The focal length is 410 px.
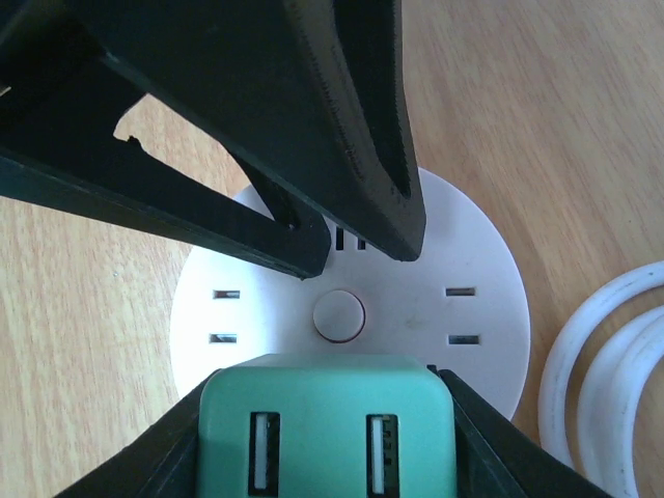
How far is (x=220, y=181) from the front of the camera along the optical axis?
0.165m

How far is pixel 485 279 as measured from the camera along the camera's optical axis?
4.30 inches

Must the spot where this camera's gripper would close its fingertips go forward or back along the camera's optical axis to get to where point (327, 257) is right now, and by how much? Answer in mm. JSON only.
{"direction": "forward", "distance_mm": 20}

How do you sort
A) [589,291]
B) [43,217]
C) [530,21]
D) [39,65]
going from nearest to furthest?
[39,65], [589,291], [530,21], [43,217]

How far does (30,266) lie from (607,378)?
0.732ft

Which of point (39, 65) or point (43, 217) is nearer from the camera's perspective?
point (39, 65)

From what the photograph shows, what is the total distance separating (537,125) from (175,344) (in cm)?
14.1

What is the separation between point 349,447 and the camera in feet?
0.197

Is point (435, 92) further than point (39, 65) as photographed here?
Yes

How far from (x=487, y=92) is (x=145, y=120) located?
14.2cm

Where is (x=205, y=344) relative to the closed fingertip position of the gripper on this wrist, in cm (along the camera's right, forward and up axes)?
(-3.6, 2.0, 0.6)

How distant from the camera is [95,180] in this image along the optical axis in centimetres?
6.8

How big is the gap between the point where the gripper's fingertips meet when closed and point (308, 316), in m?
0.024

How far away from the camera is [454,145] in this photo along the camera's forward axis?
0.149 metres

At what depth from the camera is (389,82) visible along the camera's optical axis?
0.080m

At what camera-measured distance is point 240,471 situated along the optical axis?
6.1 centimetres

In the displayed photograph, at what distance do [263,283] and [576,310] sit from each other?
9.8 centimetres

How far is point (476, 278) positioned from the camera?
0.109m

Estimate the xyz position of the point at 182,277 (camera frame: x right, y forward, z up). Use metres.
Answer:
(-0.044, 0.121, -0.009)

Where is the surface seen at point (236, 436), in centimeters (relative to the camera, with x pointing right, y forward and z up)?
(-1.4, 6.2, -2.9)

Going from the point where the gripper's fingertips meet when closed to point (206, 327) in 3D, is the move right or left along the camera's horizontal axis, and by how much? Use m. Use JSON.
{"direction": "left", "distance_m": 0.036}

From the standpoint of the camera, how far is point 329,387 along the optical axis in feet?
0.204

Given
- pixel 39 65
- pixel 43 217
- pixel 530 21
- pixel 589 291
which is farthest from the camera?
pixel 43 217

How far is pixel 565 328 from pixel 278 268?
93 mm

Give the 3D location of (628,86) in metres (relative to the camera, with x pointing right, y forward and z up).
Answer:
(0.105, 0.141, 0.056)

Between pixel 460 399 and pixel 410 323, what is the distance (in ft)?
0.120

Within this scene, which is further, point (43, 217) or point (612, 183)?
point (43, 217)
